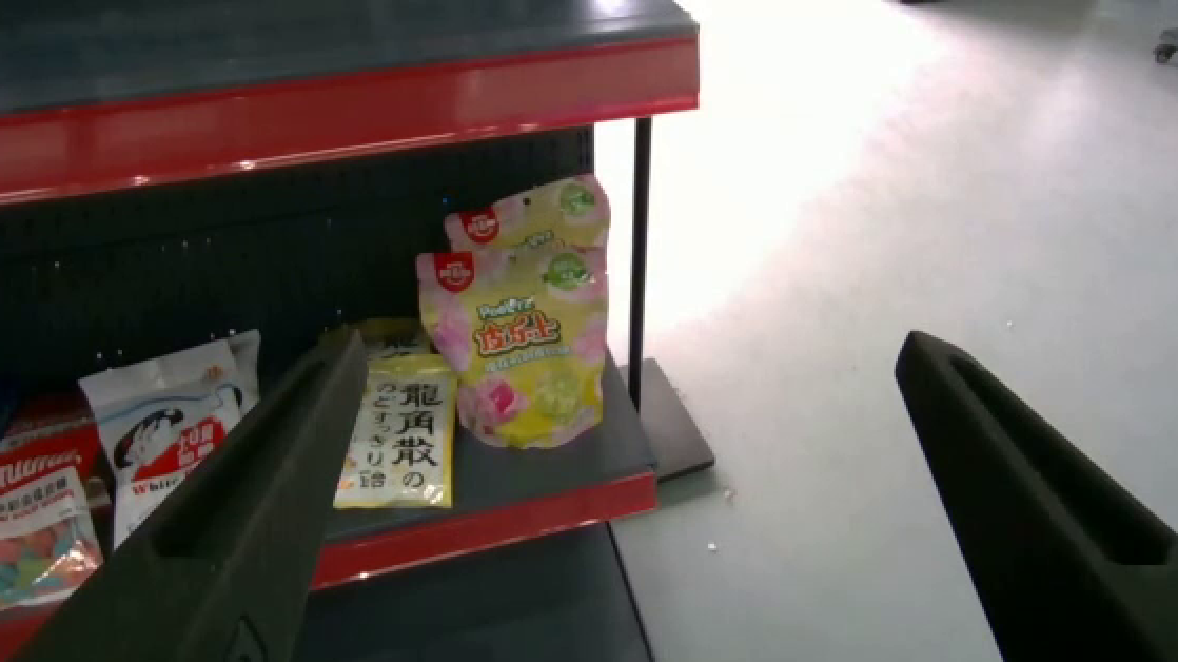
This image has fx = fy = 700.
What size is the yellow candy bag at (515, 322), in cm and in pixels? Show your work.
Real size ≈ 20.1 cm
Edge pixels: (511, 249), (523, 445)
Size in pixels = √((523 - 511)² + (445 - 249)²) = 196 px
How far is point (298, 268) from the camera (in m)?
0.789
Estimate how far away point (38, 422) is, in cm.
73.7
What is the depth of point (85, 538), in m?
0.639
